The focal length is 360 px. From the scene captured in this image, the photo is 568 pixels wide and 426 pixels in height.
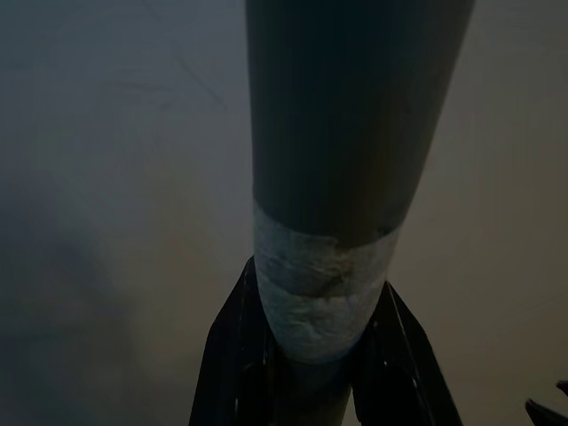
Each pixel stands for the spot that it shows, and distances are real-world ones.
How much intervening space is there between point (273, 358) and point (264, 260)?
19mm

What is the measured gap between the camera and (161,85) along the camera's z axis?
0.823ft

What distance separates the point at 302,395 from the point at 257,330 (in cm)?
2.0

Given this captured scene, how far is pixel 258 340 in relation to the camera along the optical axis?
0.06 meters

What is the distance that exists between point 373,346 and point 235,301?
28mm

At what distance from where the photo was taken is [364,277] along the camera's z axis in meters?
0.06

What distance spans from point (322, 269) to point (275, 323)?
17 millimetres

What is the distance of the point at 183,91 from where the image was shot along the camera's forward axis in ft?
0.84

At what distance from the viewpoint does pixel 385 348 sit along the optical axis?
0.214 ft

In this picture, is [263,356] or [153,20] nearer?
[263,356]

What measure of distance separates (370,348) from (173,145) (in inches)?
9.56

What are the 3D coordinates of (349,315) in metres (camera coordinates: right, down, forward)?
(0.011, 0.018, 0.063)

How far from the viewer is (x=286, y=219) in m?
0.06

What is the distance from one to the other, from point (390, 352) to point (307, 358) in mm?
15

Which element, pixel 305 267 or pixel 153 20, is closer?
pixel 305 267

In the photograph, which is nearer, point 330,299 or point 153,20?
point 330,299

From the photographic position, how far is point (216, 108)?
26.4cm

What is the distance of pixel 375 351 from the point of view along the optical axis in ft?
0.22

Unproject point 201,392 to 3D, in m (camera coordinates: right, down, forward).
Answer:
(-0.014, 0.030, 0.061)

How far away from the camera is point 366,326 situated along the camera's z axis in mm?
71

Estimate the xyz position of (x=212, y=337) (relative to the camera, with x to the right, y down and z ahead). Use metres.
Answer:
(-0.014, 0.024, 0.067)
